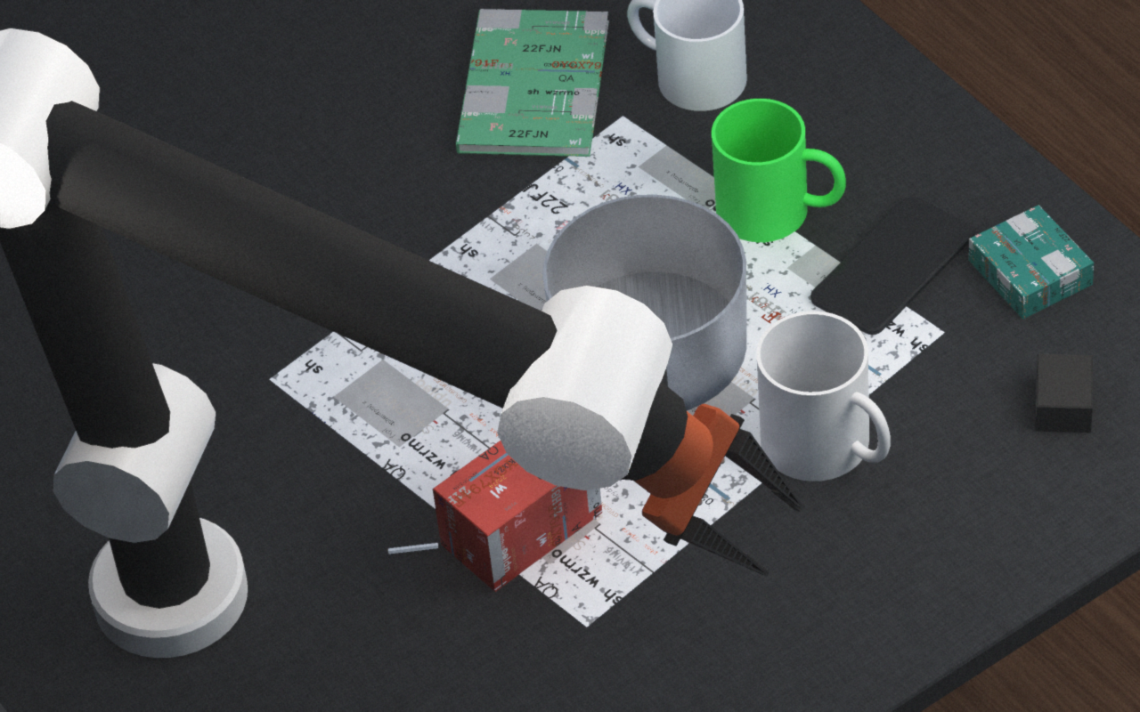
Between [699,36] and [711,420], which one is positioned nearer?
[711,420]

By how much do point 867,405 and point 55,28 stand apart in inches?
37.06

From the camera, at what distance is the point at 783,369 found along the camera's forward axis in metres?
3.00

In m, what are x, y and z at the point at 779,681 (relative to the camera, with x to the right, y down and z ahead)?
(0.165, 0.256, 2.853)

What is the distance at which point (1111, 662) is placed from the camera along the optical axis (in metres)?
3.62

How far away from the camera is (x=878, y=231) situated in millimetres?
3151

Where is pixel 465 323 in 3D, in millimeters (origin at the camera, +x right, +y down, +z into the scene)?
(-71, -22, 2477)

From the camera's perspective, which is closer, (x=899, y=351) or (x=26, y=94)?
(x=26, y=94)

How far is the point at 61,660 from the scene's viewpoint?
114.80 inches

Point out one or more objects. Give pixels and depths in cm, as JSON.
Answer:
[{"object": "box", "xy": [507, 515], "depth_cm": 288.7}]

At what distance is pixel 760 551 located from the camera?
9.645ft

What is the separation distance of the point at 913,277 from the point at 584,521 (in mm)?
378

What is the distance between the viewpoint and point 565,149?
3246 mm

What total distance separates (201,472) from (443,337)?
2.003 ft

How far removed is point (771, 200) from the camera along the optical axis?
10.255 feet

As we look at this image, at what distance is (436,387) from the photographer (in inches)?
121.23

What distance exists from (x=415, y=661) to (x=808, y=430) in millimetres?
367
